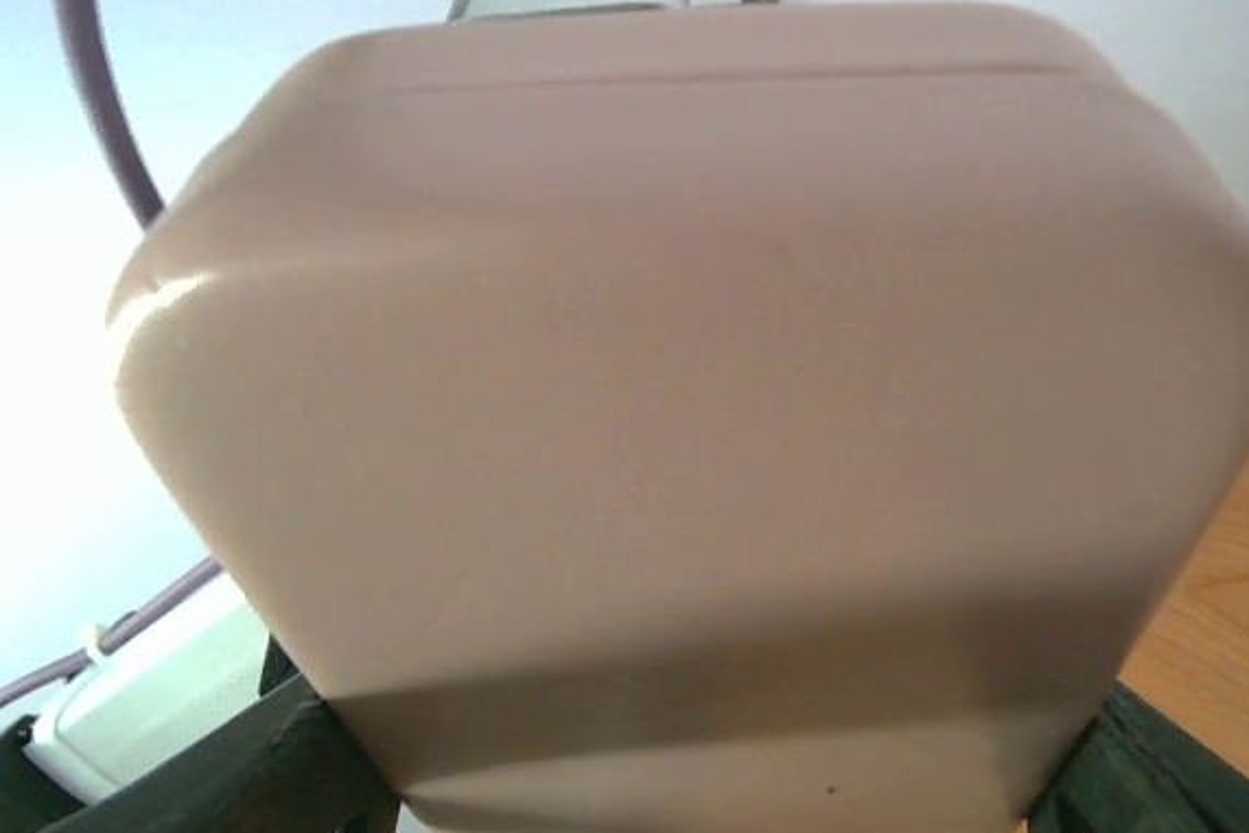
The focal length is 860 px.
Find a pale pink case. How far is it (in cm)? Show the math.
Pixel: (711, 416)
Endpoints: (163, 476), (1248, 453)
Span in pixels = √((1248 - 163)² + (476 - 453)²) = 1085 px
Real span ≈ 7.5 cm
Distance = focal length × real span / span in pixels = 860 × 7.5 / 1085 = 5.9 cm
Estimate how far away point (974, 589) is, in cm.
6.6
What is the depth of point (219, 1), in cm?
63.1
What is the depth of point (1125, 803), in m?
0.072
